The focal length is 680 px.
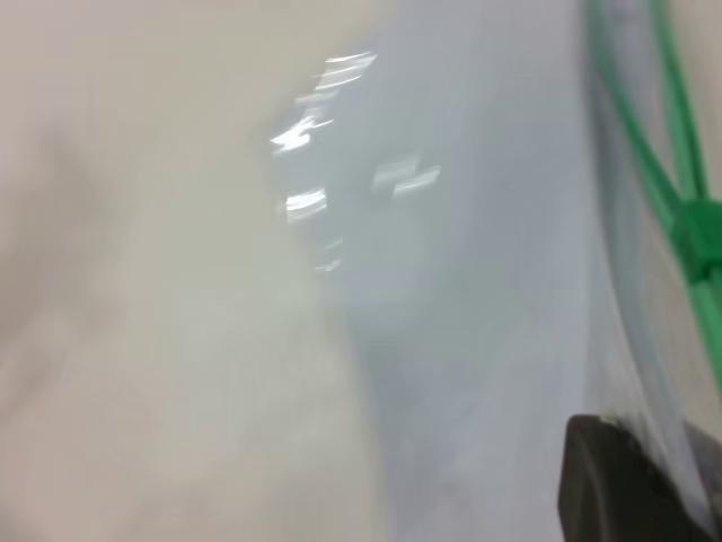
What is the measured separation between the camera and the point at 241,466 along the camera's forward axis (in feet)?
1.17

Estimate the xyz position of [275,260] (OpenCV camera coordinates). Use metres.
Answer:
(-0.043, -0.009, 0.370)

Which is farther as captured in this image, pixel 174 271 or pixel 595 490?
pixel 174 271

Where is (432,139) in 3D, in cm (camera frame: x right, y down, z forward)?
(3.8, -6.8, 33.9)

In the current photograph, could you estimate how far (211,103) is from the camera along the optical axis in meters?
0.42

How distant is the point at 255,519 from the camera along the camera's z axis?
0.35 metres

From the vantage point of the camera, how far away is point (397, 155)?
0.35m

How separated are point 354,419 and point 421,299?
0.07 meters

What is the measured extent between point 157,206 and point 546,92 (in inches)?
9.55

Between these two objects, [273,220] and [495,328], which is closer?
[495,328]

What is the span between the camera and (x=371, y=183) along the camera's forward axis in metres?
0.35

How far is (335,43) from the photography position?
15.00 inches

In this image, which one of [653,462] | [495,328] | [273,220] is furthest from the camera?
[273,220]

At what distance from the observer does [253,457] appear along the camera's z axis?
1.156 ft

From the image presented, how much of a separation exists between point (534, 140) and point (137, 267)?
0.25 metres

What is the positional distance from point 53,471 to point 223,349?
0.509ft

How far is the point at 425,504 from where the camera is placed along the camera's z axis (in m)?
0.31
